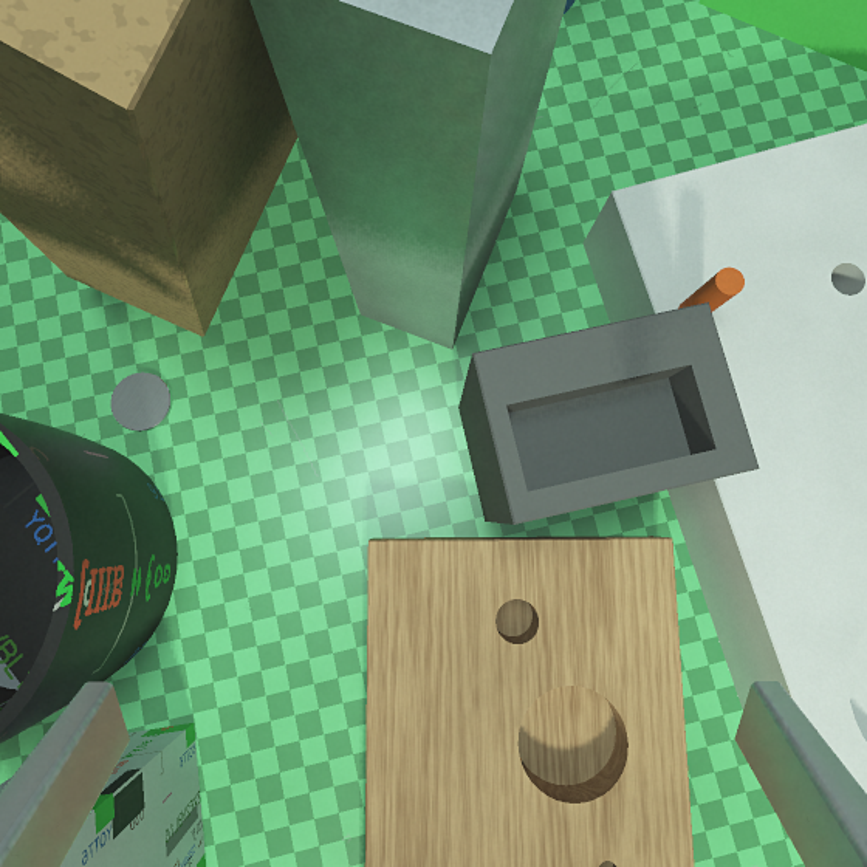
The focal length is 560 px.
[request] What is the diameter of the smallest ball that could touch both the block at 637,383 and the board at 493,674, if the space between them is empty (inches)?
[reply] 0.2 inches
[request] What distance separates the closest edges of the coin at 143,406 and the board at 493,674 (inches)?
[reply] 3.5 inches
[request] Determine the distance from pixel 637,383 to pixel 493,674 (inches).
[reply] 4.1 inches
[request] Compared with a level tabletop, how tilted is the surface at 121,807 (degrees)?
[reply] 90 degrees
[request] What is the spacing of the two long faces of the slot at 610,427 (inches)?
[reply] 0.9 inches
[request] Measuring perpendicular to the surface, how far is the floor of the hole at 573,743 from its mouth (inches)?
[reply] 0.5 inches
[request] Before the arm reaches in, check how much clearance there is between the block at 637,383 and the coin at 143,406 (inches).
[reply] 4.3 inches
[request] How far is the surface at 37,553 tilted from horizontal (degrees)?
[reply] 0 degrees
